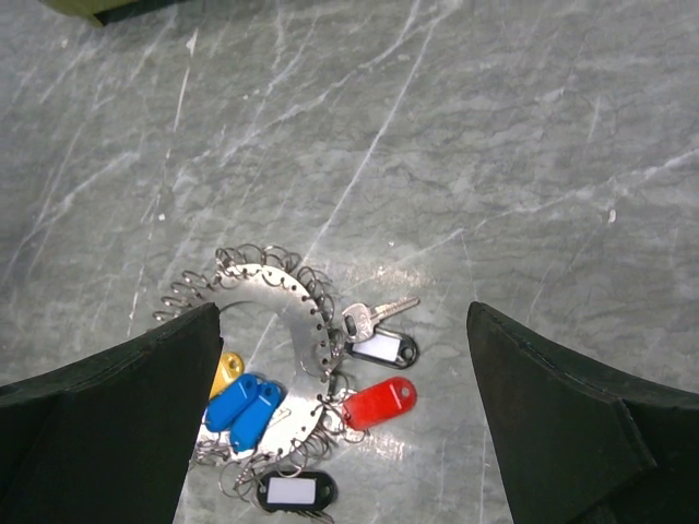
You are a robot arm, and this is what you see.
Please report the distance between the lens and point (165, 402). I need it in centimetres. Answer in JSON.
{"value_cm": 10.7}

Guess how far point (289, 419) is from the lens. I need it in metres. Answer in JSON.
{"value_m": 0.282}

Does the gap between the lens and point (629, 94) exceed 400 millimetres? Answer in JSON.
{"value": false}

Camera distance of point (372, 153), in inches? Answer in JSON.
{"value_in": 11.8}

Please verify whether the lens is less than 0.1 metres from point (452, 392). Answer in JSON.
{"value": false}

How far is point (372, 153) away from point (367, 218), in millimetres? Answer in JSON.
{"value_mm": 47}

